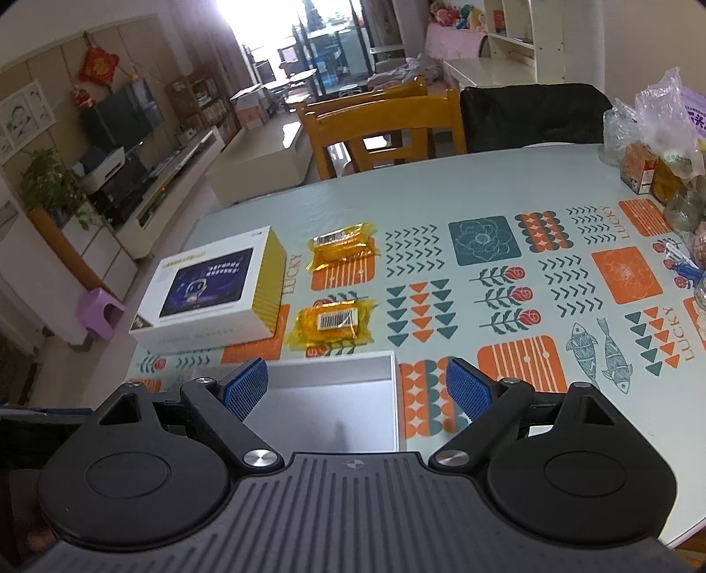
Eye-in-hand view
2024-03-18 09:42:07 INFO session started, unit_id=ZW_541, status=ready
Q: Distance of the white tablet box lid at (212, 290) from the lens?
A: Roughly 45.3 centimetres
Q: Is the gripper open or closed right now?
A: It is open.
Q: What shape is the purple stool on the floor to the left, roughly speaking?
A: It is a low stool with a flat top and splayed legs.
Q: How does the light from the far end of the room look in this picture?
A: It is very bright and washed out, while the rest of the room is dimmer.
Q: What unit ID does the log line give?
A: The log line gives the unit ID ZW_541.
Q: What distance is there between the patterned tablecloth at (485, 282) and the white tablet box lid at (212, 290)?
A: Roughly 39.3 centimetres
